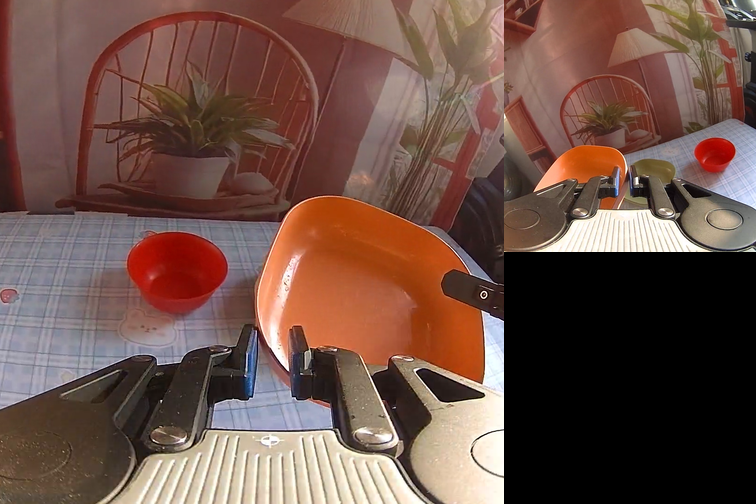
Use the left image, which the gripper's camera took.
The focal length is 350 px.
> Out of the orange plate at (370, 288) and point (342, 380), which is closer in?
point (342, 380)
> From where this photo was taken, how far away is point (221, 361)? Round it.
~0.11 m
> Which one is closer up, point (181, 422) or the checked tablecloth at (21, 271)?
point (181, 422)
